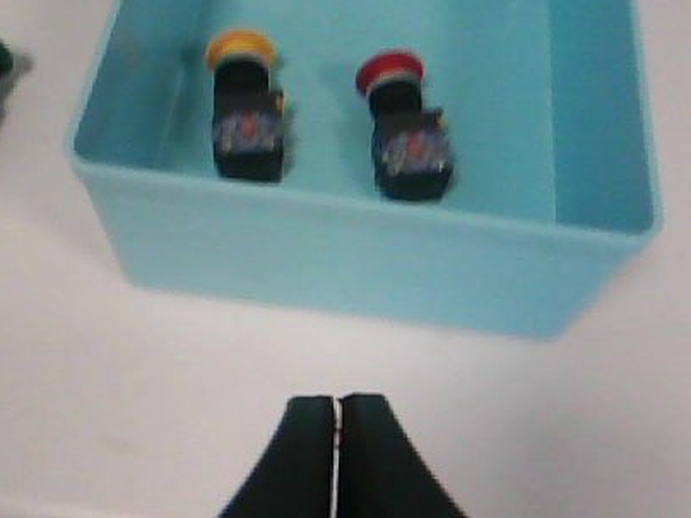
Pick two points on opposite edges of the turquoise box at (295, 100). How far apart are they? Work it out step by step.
Physical size ≈ 23.7 cm
Edges: (86, 100), (643, 100)
Size in the image = 643 − 86 = 557 px
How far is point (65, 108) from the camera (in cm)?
46.6
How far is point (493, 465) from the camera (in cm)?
37.8
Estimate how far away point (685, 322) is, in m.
0.426
